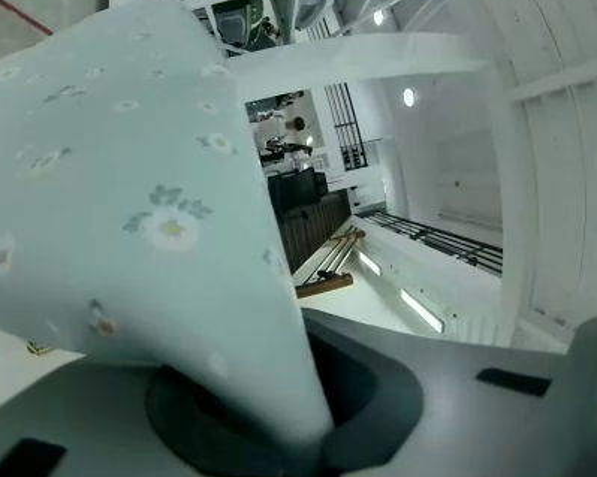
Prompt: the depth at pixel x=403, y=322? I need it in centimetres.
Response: 400.9 centimetres

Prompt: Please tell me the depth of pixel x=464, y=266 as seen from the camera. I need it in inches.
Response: 114.3 inches

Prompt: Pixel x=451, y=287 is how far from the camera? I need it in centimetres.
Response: 297.9 centimetres

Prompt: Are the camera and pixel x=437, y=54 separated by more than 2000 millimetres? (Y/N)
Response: N

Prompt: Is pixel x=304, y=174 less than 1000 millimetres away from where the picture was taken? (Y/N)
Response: N

